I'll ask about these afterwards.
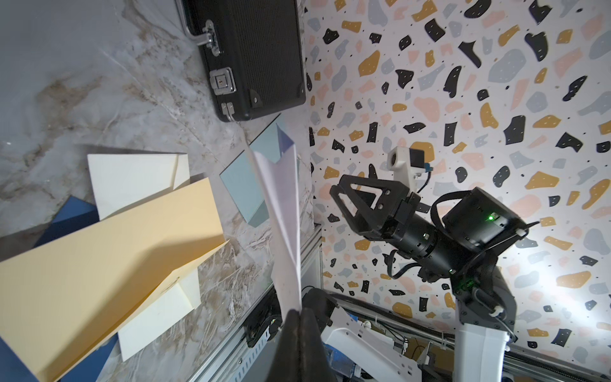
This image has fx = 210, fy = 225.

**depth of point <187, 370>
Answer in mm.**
334 mm

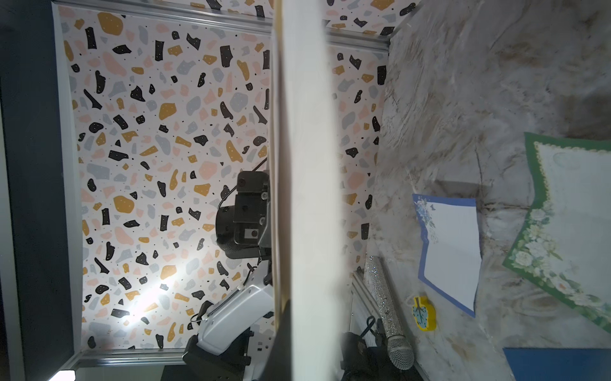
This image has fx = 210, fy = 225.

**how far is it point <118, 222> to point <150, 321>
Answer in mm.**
344 mm

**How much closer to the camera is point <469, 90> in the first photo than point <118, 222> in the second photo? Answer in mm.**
235 mm

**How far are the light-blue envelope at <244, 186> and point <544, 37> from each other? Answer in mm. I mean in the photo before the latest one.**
634 mm

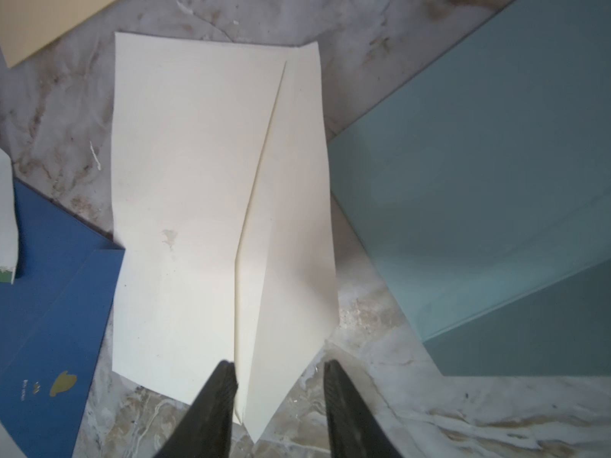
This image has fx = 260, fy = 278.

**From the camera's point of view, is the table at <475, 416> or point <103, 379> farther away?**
Point <103, 379>

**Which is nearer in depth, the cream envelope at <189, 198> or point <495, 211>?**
Point <495, 211>

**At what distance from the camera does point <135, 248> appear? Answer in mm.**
162 mm

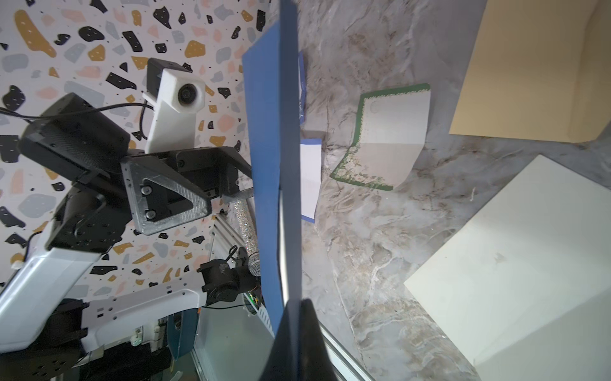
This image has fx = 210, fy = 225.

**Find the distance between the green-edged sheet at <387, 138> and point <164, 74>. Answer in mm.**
315 mm

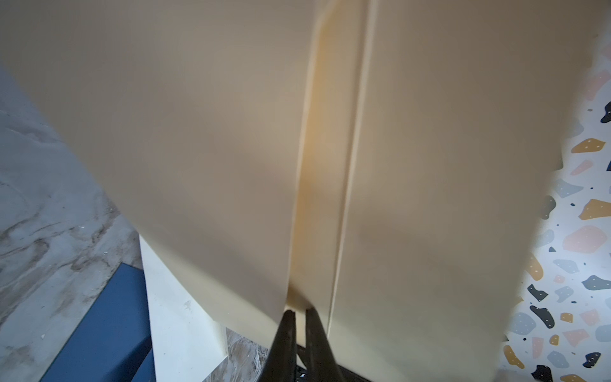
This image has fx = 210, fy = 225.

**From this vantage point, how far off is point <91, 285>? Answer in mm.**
226 mm

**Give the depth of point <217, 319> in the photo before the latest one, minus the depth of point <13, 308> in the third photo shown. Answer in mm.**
553 mm

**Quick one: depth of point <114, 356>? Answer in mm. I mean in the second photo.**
747 mm

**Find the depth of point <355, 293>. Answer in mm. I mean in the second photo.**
750 mm

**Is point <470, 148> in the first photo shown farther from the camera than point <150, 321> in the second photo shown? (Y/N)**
N

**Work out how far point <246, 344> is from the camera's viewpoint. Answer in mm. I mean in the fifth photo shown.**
381 mm

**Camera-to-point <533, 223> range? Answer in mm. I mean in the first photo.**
472 mm

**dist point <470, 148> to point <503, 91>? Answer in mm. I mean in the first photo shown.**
121 mm

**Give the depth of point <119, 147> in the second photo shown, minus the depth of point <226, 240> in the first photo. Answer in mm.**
307 mm

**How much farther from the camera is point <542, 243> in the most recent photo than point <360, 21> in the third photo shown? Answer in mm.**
351 mm

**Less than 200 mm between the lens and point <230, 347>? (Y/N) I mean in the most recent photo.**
N

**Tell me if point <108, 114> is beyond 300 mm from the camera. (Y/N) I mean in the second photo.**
Y

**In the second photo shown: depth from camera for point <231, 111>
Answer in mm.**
691 mm

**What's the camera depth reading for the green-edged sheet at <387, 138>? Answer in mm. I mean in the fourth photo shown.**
357 mm

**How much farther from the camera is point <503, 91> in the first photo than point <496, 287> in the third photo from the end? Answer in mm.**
326 mm

